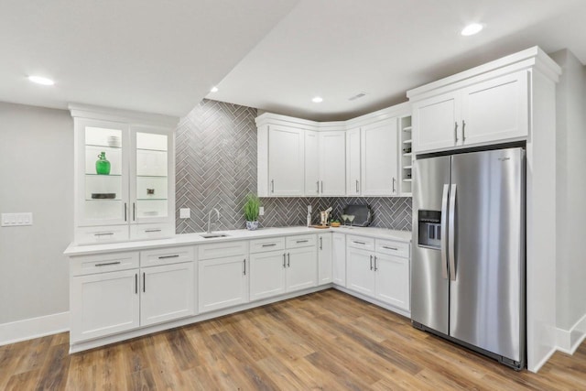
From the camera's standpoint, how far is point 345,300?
3.88 metres

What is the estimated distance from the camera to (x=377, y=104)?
13.9 ft

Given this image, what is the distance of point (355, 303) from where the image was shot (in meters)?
3.78

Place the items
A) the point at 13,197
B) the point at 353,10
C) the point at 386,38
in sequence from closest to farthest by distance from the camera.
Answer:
the point at 353,10, the point at 386,38, the point at 13,197

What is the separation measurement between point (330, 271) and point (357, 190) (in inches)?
49.2

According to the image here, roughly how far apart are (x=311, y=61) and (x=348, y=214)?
2583 mm

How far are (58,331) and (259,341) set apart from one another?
2145 millimetres

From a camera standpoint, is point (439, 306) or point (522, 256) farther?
point (439, 306)

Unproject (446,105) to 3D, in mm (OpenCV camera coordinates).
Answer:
(1492, -873, 2854)

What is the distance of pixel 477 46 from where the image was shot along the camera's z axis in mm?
2547

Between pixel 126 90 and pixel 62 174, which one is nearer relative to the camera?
pixel 126 90

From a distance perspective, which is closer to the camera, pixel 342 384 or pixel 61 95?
pixel 342 384

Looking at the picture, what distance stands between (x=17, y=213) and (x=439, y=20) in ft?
13.7

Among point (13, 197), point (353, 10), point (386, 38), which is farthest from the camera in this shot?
point (13, 197)

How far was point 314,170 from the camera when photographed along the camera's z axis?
454 centimetres

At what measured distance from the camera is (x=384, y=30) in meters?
2.30

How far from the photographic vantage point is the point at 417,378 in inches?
87.8

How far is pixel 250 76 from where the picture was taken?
3.19 m

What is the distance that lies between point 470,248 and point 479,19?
5.92 ft

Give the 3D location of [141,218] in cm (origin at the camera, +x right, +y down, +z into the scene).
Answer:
(-167, 25, 323)

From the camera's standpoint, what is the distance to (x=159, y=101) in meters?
2.86

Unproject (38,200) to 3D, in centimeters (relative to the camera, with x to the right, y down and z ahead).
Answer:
(-262, 5, 303)

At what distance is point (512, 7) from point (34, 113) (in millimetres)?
4294
